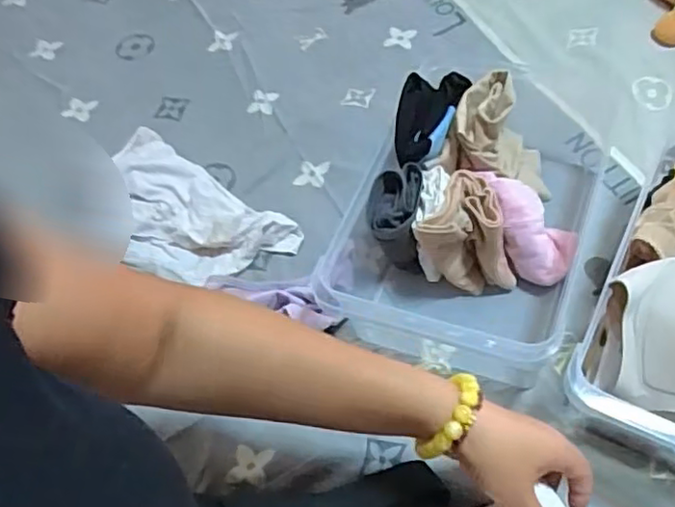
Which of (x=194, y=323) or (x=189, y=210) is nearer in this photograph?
(x=194, y=323)

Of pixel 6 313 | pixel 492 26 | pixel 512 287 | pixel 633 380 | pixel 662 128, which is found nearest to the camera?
pixel 6 313

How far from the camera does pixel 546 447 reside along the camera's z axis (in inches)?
17.19

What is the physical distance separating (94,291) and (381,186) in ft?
1.06

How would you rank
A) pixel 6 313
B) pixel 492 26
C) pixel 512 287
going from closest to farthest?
pixel 6 313, pixel 512 287, pixel 492 26

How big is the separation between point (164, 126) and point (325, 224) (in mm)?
297

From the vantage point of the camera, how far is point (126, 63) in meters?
0.96

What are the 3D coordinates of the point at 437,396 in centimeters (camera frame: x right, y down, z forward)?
(6.9, 9.6, 41.5)

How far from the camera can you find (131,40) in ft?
3.18

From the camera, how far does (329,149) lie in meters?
0.79

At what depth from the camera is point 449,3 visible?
89.2 cm

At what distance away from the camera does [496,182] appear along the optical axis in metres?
0.63

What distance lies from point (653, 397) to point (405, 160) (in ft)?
1.06

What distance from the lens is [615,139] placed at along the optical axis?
722 millimetres

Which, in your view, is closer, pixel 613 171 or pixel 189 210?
pixel 613 171

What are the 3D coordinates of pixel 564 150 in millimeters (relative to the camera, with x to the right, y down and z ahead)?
(276, -123, 736)

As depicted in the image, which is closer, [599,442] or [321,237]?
[599,442]

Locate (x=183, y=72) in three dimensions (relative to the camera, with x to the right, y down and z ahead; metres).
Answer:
(-0.211, -0.253, 0.921)

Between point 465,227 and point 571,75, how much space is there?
0.31m

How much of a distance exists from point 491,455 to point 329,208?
402 millimetres

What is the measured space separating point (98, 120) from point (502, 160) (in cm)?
56.0

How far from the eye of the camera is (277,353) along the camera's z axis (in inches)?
16.74

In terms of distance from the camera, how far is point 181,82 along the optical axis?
2.974 feet
